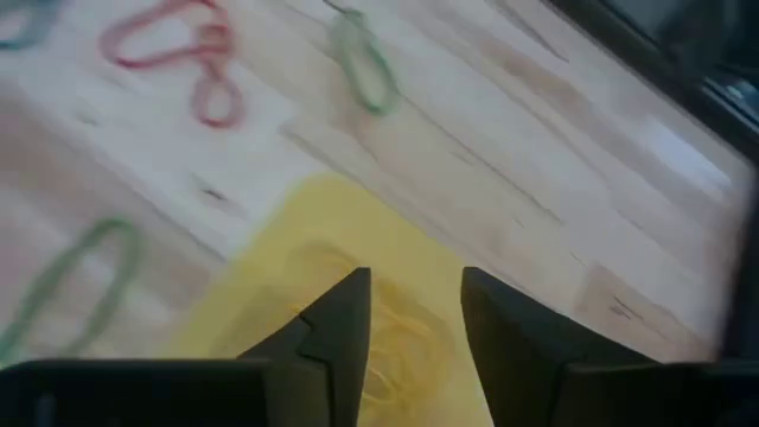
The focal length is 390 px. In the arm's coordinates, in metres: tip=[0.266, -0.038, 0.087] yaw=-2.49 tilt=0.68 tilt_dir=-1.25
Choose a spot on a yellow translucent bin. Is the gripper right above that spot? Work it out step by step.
Yellow translucent bin: pixel (333, 231)
Where the gripper would land: (349, 302)
Offset right in the image: about -0.009 m
Offset up in the image: about 0.039 m
Image right, in the arm's axes = (cos(yaw), sin(yaw)) = (cos(-2.49), sin(-2.49)) = (-0.795, -0.606)
Image up, in the arm's axes = (-sin(yaw), cos(yaw)) = (0.606, -0.795)
Move = offset right * image right + offset up * image up = -0.009 * (-0.795, -0.606) + 0.039 * (0.606, -0.795) = (0.031, -0.026) m
New position = tip + move = (0.266, -0.038) + (0.031, -0.026) = (0.297, -0.064) m
Distance to move = sqrt(0.031^2 + (-0.026)^2) = 0.040 m
Lined up (within 0.02 m)? 0.040 >= 0.02, so no
